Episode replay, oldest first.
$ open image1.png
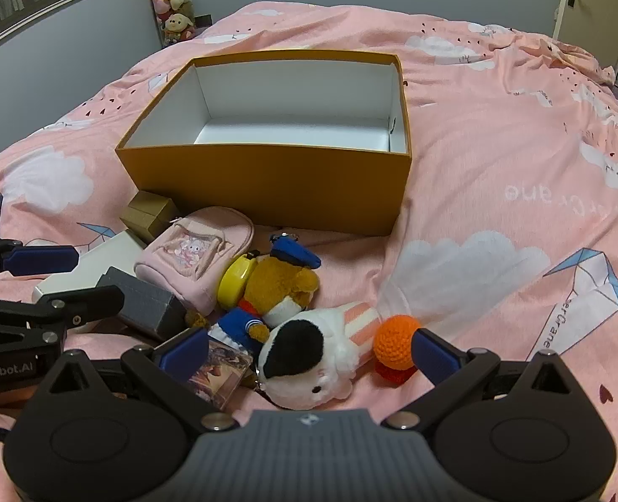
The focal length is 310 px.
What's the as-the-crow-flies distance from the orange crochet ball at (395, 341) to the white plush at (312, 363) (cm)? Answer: 6.4 centimeters
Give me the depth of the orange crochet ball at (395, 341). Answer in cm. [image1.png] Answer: 22.3 centimeters
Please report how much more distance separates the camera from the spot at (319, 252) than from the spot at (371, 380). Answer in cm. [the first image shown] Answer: 8.1 centimeters
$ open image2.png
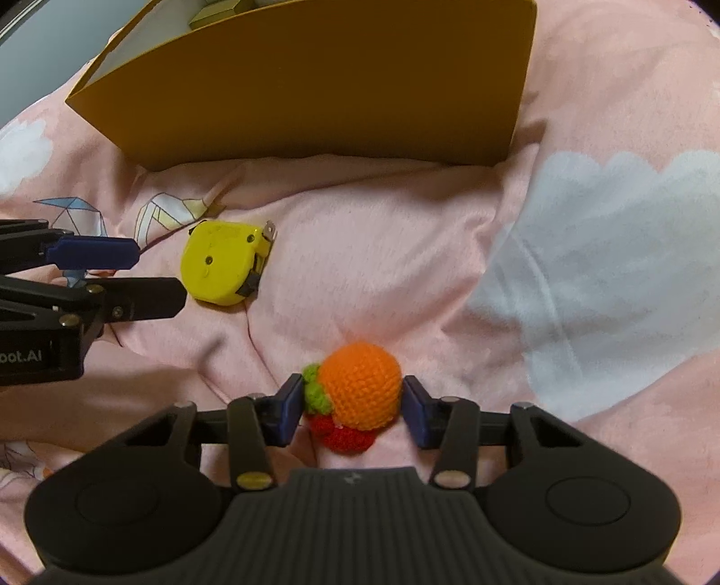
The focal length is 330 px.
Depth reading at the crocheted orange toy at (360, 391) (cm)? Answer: 13.1 centimeters
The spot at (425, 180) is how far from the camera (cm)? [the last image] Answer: 18.3 centimeters
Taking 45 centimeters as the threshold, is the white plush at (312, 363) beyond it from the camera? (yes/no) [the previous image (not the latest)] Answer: No
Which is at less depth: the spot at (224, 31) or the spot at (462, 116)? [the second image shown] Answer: The spot at (224, 31)
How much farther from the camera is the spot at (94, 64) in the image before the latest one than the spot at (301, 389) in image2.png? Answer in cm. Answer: 107.4 centimeters
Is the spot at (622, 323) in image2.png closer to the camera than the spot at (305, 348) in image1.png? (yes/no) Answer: Yes
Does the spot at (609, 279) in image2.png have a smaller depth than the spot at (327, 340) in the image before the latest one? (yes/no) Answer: Yes
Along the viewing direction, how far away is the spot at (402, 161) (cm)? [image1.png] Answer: 24.5 centimeters
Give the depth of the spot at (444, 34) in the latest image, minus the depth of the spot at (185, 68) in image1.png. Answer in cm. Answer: -27.9 centimeters
